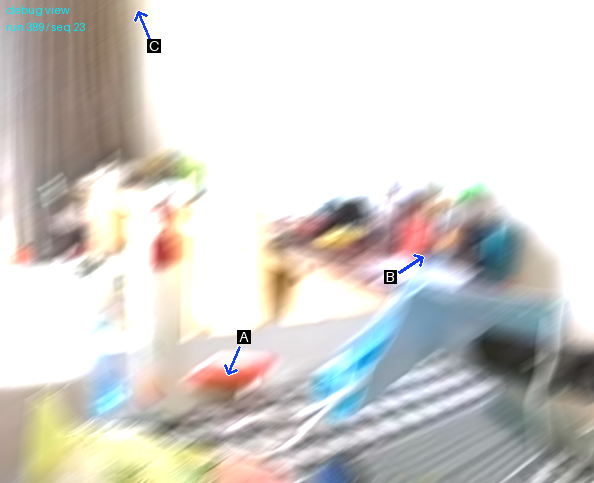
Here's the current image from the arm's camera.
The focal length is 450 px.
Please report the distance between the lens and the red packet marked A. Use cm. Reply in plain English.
By my estimate, the red packet marked A is 45 centimeters from the camera.
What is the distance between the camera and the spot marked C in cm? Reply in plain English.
In camera coordinates, the spot marked C has a depth of 340 centimeters.
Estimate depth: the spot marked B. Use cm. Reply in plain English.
The distance between the lens and the spot marked B is 130 centimeters.
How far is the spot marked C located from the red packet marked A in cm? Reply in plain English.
The distance of the spot marked C from the red packet marked A is about 385 centimeters.
